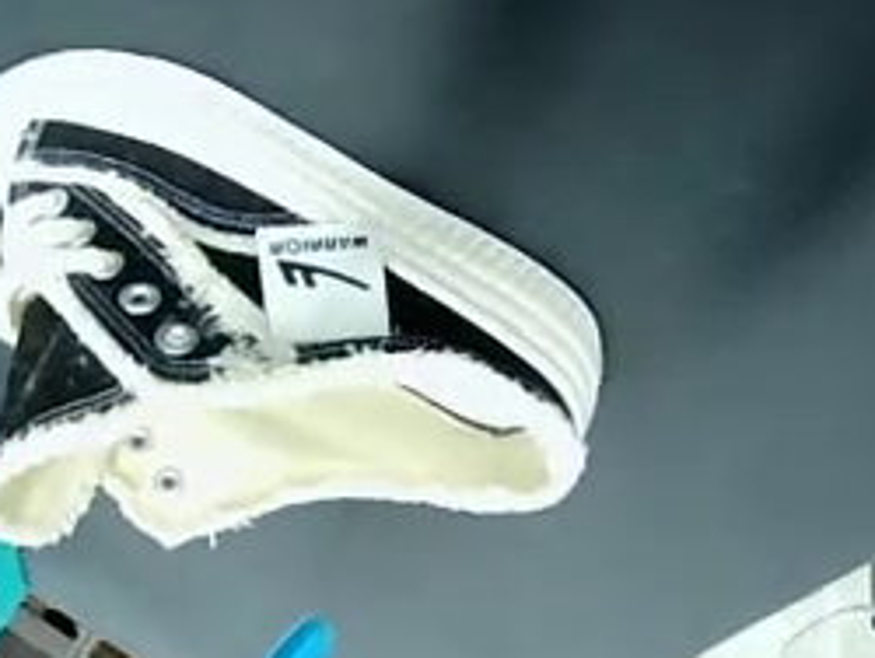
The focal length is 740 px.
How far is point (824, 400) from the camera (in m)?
0.213
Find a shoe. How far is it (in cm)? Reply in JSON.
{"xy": [253, 334], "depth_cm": 19.4}
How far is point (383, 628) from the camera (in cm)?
46.4
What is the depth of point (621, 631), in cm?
36.1
